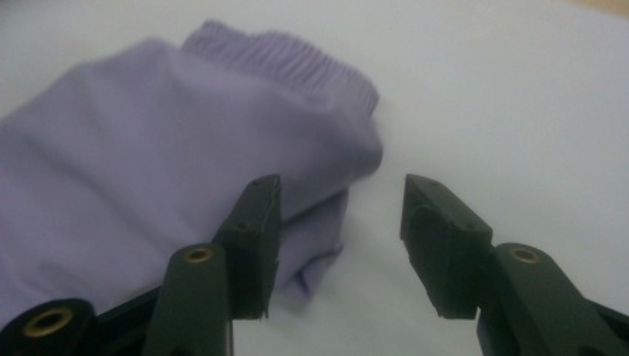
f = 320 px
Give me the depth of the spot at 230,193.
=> Approximately 16.3 cm.
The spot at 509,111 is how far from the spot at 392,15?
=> Approximately 13.0 cm.
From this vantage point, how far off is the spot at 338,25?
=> Approximately 27.4 cm.
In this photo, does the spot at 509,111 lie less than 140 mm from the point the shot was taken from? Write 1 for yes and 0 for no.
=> 0
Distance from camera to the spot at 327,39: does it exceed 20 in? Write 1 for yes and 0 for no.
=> 0
